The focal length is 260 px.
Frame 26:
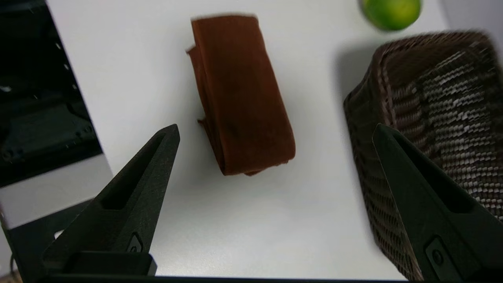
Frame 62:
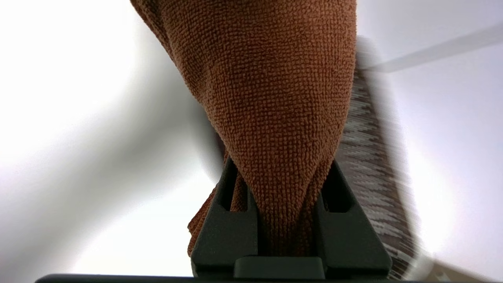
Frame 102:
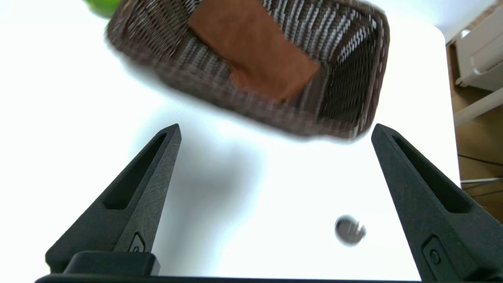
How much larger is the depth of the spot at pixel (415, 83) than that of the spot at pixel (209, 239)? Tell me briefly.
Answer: That's about 14.6 centimeters.
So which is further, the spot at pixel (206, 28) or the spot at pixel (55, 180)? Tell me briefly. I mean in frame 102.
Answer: That would be the spot at pixel (206, 28).
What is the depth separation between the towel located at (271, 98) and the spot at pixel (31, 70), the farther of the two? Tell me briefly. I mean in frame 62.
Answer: The gap is 15.2 centimeters.
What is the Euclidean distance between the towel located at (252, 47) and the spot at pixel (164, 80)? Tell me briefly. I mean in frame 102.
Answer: Close to 13.8 centimeters.
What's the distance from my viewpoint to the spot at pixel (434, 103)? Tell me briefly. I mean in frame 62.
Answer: Its depth is about 43.4 centimeters.
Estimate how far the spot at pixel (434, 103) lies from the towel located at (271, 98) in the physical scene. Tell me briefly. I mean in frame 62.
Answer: Roughly 46.8 centimeters.
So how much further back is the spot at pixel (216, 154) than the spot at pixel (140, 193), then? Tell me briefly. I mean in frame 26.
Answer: By about 20.5 centimeters.
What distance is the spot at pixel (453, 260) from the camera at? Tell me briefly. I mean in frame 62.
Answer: It's about 48.3 centimeters away.
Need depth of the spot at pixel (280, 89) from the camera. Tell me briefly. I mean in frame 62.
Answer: 8.2 centimeters, roughly.
